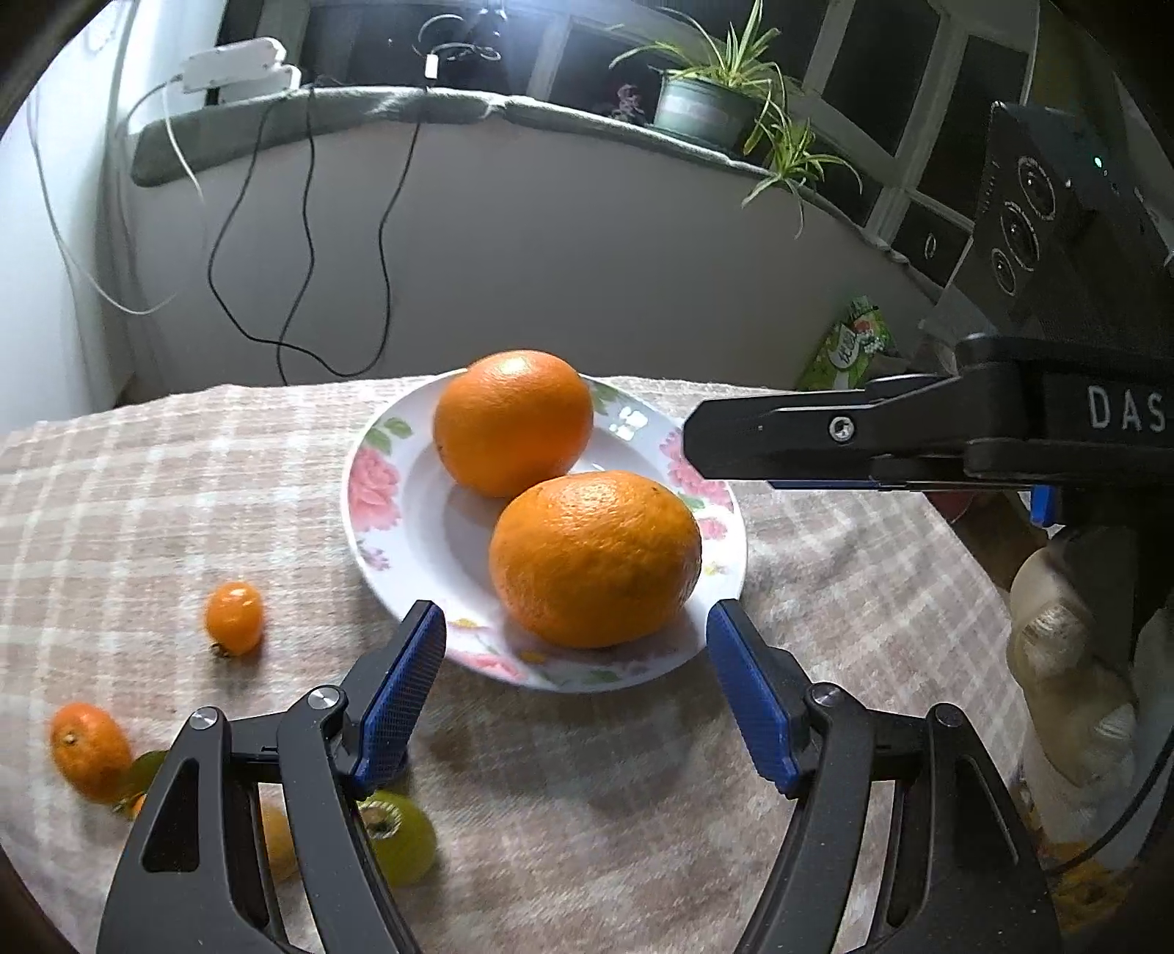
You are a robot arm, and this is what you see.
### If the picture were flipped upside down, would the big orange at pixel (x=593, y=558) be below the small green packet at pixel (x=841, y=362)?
no

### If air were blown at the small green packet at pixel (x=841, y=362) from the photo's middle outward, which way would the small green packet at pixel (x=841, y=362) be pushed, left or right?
right

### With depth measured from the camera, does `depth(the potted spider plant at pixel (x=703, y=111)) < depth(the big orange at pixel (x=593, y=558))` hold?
no

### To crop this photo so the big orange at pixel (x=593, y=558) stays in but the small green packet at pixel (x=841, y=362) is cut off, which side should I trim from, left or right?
right

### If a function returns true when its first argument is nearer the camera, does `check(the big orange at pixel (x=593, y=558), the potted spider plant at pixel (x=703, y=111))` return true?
yes

